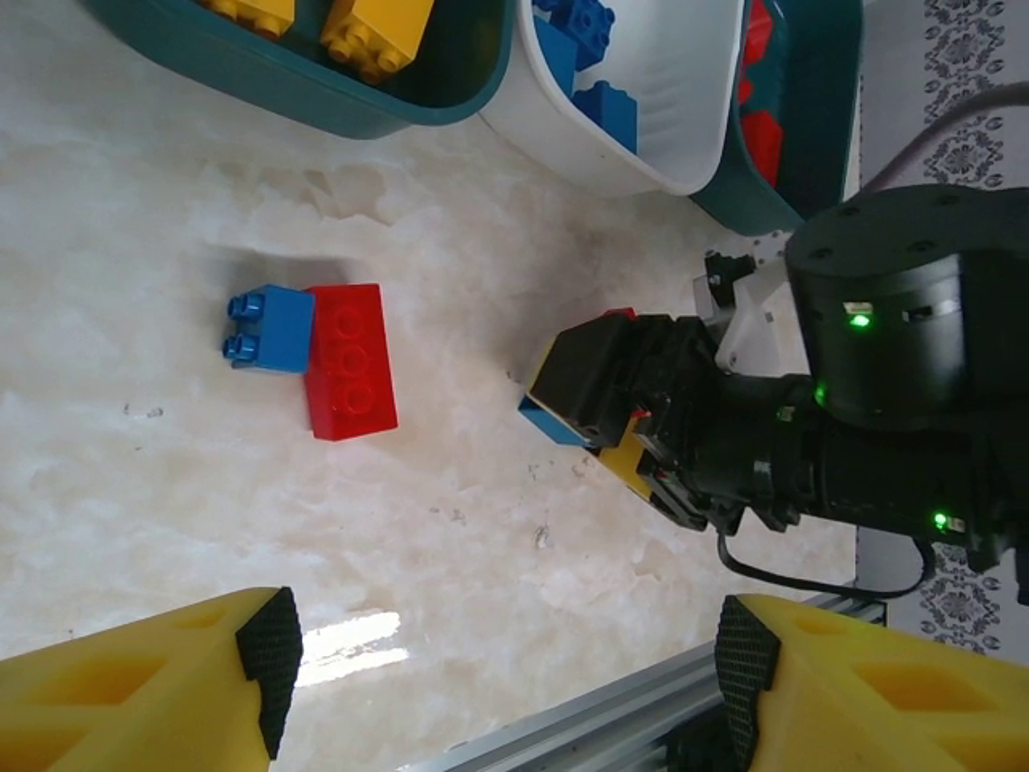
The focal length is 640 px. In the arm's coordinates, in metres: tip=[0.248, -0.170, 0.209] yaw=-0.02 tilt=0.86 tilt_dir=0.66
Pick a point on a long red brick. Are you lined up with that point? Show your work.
Long red brick: at (352, 362)
Where the gripper would land if it went straight down: (162, 494)
Offset right in the image ~ 0.066 m
Offset up in the image ~ 0.053 m
Image right, in the arm's axes = (cos(yaw), sin(yaw)) = (cos(-0.02), sin(-0.02)) = (1.000, -0.020)
Image up, in the arm's axes = (-sin(yaw), cos(yaw)) = (0.020, 1.000)
Move = offset right * image right + offset up * image up = 0.066 * (1.000, -0.020) + 0.053 * (0.020, 1.000) = (0.067, 0.052) m
New position = tip + move = (0.248, -0.170) + (0.067, 0.052) = (0.315, -0.118) m
Distance to move = sqrt(0.067**2 + 0.052**2) = 0.085 m
Lined up (within 0.02 m)? 0.085 >= 0.02, so no
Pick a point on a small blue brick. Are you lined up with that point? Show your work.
Small blue brick: at (270, 327)
Where the gripper would land if it went straight down: (162, 494)
Offset right in the image ~ 0.028 m
Offset up in the image ~ 0.064 m
Image right, in the arm's axes = (cos(yaw), sin(yaw)) = (cos(-0.02), sin(-0.02)) = (1.000, -0.020)
Image up, in the arm's axes = (-sin(yaw), cos(yaw)) = (0.020, 1.000)
Move = offset right * image right + offset up * image up = 0.028 * (1.000, -0.020) + 0.064 * (0.020, 1.000) = (0.029, 0.063) m
New position = tip + move = (0.248, -0.170) + (0.029, 0.063) = (0.277, -0.107) m
Distance to move = sqrt(0.029**2 + 0.063**2) = 0.069 m
Lined up (within 0.02 m)? 0.069 >= 0.02, so no
